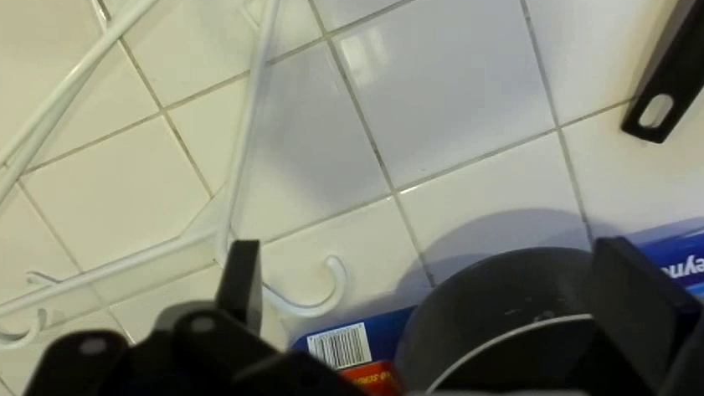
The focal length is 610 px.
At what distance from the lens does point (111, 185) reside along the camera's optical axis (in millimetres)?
399

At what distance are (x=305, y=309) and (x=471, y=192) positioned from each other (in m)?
0.14

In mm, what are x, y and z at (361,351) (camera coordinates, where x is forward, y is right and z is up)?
(414, 6, -103)

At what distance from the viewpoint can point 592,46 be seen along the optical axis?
37.7 cm

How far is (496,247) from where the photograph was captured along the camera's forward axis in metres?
0.43

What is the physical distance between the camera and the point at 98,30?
357 millimetres

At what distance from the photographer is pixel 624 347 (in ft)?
0.48

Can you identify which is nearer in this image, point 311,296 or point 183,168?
point 183,168

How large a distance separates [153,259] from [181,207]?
4.7cm

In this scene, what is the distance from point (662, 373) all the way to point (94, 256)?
0.38 m

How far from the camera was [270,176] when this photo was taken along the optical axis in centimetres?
40.2

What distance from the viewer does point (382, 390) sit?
1.322 ft

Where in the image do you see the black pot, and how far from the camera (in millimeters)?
(495, 316), 315 millimeters

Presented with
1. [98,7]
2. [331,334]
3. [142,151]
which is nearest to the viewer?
[98,7]

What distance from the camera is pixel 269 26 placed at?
362 mm

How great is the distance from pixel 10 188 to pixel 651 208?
0.43 m

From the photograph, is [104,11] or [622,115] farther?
[622,115]

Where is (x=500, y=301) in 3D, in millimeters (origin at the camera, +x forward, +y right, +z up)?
(325, 76, -54)
